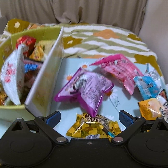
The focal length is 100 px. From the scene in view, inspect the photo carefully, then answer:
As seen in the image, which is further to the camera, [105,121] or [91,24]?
[91,24]

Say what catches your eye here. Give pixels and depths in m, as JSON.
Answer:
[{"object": "purple packet", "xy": [87, 88], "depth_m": 0.201}, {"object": "light blue daisy-print tabletop", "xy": [65, 72], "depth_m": 0.333}]

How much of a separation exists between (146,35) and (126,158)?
1.48 m

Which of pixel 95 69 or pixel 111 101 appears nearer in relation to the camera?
pixel 111 101

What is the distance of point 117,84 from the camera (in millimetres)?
309

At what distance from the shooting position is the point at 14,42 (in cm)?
31.0

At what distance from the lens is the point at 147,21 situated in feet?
2.96

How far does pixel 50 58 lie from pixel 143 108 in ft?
0.83

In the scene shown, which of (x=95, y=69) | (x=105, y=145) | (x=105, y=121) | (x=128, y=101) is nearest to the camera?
(x=105, y=145)

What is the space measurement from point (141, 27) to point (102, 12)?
630 mm

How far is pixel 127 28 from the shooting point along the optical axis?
48.00 inches

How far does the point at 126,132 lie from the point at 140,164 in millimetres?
34

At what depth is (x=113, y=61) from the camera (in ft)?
0.93

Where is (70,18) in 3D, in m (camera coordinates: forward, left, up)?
(1.095, 0.206, 0.908)

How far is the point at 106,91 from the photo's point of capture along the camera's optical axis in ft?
0.82

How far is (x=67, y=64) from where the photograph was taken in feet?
1.18

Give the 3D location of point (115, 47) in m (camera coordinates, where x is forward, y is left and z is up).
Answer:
(0.788, -0.274, 0.328)

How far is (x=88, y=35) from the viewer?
883 millimetres
